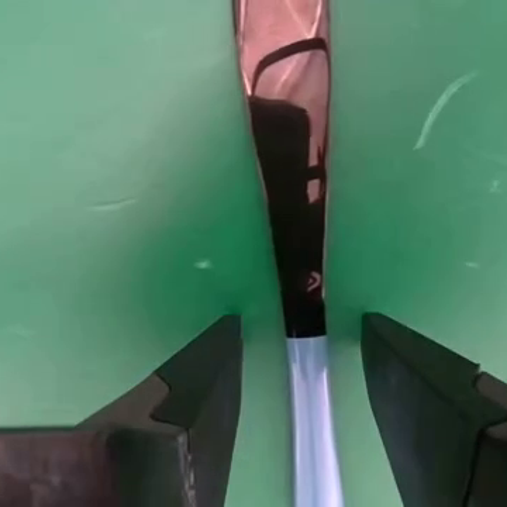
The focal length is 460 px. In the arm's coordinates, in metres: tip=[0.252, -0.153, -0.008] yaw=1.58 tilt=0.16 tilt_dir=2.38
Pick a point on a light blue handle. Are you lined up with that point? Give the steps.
Light blue handle: pixel (307, 421)
Where the gripper would land: (300, 337)
Error right in the image ≈ 0.001 m
Error up in the image ≈ -0.020 m
Image right, in the arm's axes = (cos(yaw), sin(yaw)) = (cos(1.58), sin(1.58)) = (-0.009, 1.000)
Image up, in the arm's axes = (-sin(yaw), cos(yaw)) = (-1.000, -0.009)
Move = error right × image right + error up × image up = 0.001 × (-0.009, 1.000) + (-0.020) × (-1.000, -0.009) = (0.020, 0.001) m
New position = tip + move = (0.252, -0.153) + (0.020, 0.001) = (0.272, -0.152) m
Distance to move = √(0.020² + 0.001²) = 0.02002 m
Lined up (within 0.02 m)? 0.02002 ≥ 0.02, so no
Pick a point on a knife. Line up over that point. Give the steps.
Knife: pixel (288, 183)
Where the gripper would land: (300, 337)
Error right in the image ≈ -0.005 m
Error up in the image ≈ 0.037 m
Image right, in the arm's axes = (cos(yaw), sin(yaw)) = (cos(1.58), sin(1.58)) = (-0.009, 1.000)
Image up, in the arm's axes = (-sin(yaw), cos(yaw)) = (-1.000, -0.009)
Move = error right × image right + error up × image up = -0.005 × (-0.009, 1.000) + 0.037 × (-1.000, -0.009) = (-0.037, -0.005) m
New position = tip + move = (0.252, -0.153) + (-0.037, -0.005) = (0.215, -0.158) m
Distance to move = √((-0.037)² + (-0.005)²) = 0.037 m
Lined up to begin with (within 0.02 m)? 0.037 ≥ 0.02, so no
